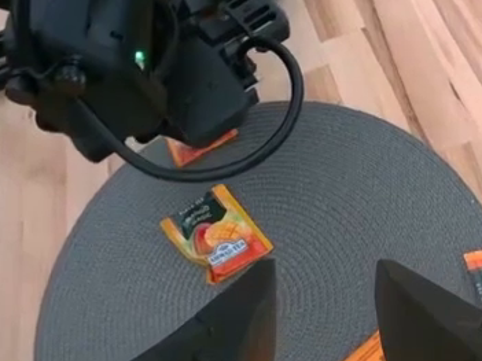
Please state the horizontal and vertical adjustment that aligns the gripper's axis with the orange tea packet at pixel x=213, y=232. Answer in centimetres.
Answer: Left by 7.0 centimeters, down by 9.4 centimeters
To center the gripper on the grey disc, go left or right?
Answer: Right
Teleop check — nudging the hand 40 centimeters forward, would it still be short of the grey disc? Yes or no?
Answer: No
